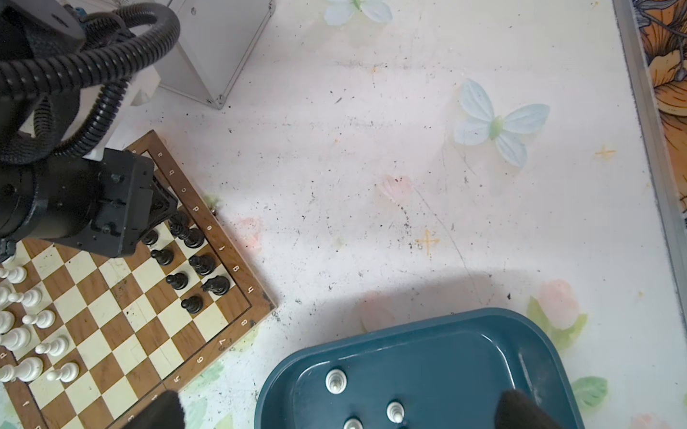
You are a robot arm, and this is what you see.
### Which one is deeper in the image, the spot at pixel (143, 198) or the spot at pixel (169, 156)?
spot at pixel (169, 156)

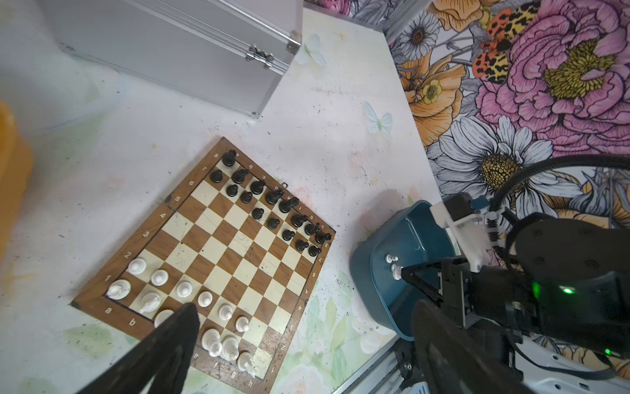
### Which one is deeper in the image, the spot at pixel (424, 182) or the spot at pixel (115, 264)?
spot at pixel (424, 182)

